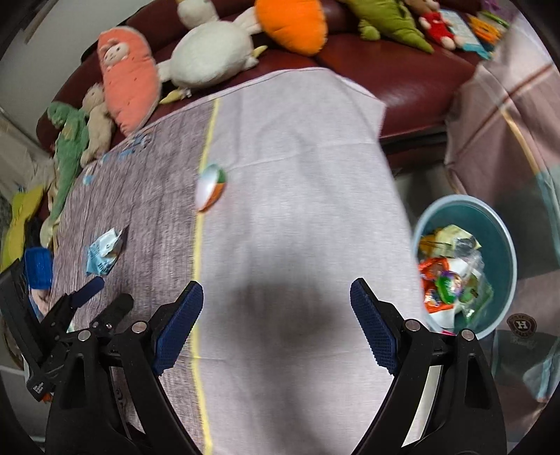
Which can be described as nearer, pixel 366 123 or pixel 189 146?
pixel 366 123

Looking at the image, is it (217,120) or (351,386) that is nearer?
(351,386)

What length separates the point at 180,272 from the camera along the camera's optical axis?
0.883 ft

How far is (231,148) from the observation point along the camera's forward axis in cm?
32.5

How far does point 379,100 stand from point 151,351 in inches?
21.79

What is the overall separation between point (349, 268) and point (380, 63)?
0.609m

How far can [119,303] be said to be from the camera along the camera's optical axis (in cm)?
15.0

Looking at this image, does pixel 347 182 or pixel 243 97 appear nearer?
pixel 347 182

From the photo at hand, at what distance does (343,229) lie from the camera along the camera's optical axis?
232 mm

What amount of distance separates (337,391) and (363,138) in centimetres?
32.1

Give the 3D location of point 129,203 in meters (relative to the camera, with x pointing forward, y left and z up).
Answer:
(0.357, 0.294, 0.045)

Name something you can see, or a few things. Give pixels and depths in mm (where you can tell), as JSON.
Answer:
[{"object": "dark red sofa", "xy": [402, 73], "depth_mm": 406}, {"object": "teal bin", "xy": [497, 245]}]

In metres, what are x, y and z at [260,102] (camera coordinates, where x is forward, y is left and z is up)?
(0.356, 0.031, 0.231)

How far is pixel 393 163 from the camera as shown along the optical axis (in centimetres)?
60.3

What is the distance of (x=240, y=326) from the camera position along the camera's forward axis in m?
0.219

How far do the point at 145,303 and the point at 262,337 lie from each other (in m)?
0.188

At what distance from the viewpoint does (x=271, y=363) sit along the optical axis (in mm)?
195

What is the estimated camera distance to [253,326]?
0.216 meters
